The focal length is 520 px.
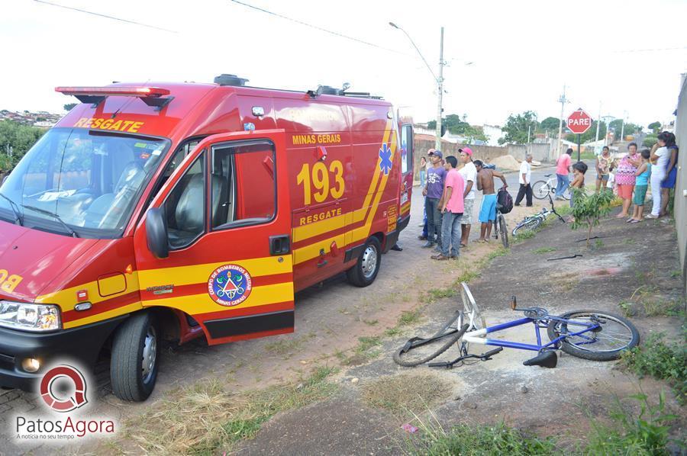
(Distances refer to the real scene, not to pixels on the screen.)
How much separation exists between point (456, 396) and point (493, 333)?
1634 millimetres

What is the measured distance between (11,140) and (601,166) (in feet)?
65.6

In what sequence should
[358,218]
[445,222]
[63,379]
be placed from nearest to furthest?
[63,379]
[358,218]
[445,222]

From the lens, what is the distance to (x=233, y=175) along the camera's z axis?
4.89 m

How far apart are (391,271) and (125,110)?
17.7ft

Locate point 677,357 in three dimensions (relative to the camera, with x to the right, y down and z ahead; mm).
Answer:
(2456, 952, 3805)

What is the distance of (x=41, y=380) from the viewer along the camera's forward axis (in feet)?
12.7

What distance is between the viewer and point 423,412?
378cm

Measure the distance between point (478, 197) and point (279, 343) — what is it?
45.8ft

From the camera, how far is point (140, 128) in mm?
4746

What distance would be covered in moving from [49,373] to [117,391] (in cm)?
57

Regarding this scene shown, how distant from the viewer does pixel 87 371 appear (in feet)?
13.6

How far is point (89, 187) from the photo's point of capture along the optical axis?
4.57 m

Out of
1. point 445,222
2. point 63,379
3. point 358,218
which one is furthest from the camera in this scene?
point 445,222

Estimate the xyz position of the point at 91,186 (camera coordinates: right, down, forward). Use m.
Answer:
(-2.23, -0.37, 4.57)

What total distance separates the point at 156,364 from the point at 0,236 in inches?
65.6

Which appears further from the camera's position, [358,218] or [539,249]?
[539,249]

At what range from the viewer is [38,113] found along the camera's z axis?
27969 mm

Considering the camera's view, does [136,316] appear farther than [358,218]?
No

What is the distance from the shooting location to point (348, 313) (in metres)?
6.95

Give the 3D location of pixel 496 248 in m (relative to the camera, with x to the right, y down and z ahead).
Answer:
(3.11, 0.43, 10.52)

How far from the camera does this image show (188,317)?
4.83 meters

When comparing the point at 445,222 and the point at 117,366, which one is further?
the point at 445,222
